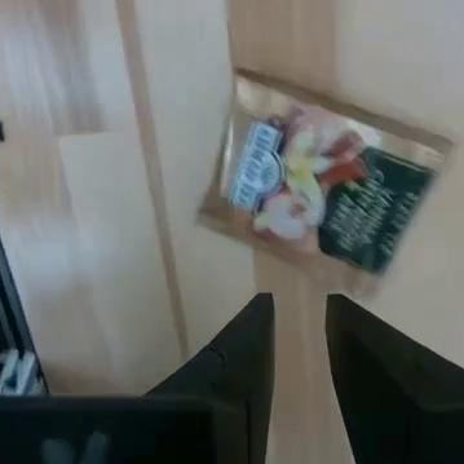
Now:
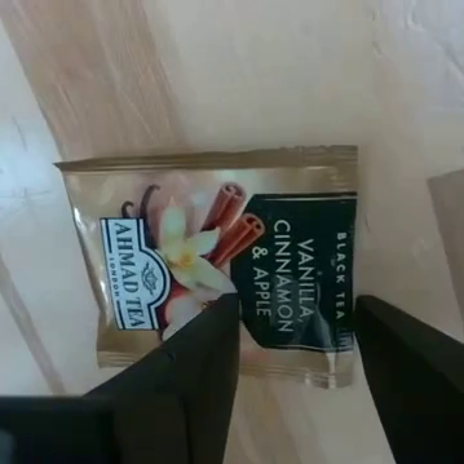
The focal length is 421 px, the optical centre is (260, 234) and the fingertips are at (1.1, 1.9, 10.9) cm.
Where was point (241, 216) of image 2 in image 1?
[353, 157]
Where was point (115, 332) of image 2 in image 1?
[222, 202]
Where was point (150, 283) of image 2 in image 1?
[266, 178]
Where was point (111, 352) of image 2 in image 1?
[209, 216]
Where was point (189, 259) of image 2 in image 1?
[302, 171]
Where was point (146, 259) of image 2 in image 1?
[272, 160]
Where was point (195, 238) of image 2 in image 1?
[314, 159]
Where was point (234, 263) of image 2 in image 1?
[333, 187]
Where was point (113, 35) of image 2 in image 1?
out of view
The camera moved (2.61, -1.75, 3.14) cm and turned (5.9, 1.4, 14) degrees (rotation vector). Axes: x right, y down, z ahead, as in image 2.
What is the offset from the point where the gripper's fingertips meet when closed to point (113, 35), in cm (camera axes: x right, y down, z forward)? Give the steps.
Same point in image 1: out of view, so can't triangulate
Depth by eye ≈ 9.2 cm
Right of the camera = (x − centre x) × depth / focal length = (113 − 260) × 9.2 / 421 = -3.2 cm
Down from the camera = (y − centre y) × depth / focal length = (35 − 234) × 9.2 / 421 = -4.3 cm
Offset = (right, down, depth) − fingertips = (-3.2, -4.3, 9.2) − (1.1, 1.9, 10.9) = (-4.3, -6.2, -1.7) cm
Between the fingers? no
